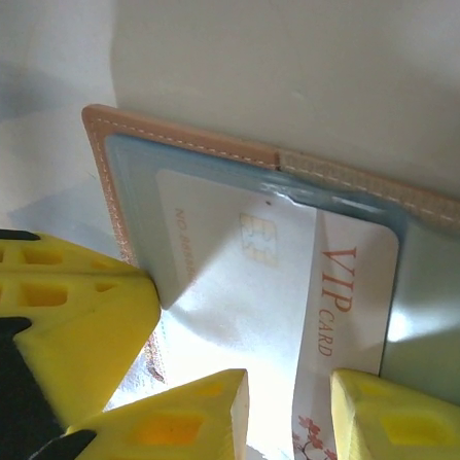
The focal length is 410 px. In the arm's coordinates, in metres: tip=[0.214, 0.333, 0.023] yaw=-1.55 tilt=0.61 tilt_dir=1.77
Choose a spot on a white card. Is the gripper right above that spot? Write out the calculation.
White card: at (268, 266)
Where the gripper would land: (309, 368)
Error right in the image ≈ -0.011 m
Error up in the image ≈ 0.026 m
Image right, in the arm's axes = (cos(yaw), sin(yaw)) = (cos(-1.55), sin(-1.55)) = (0.021, -1.000)
Image up, in the arm's axes = (-sin(yaw), cos(yaw)) = (1.000, 0.021)
Move = error right * image right + error up * image up = -0.011 * (0.021, -1.000) + 0.026 * (1.000, 0.021) = (0.026, 0.012) m
New position = tip + move = (0.214, 0.333) + (0.026, 0.012) = (0.240, 0.345) m
Length of the move = sqrt(0.026^2 + 0.012^2) = 0.029 m
Lined up (within 0.02 m)? 0.029 >= 0.02, so no
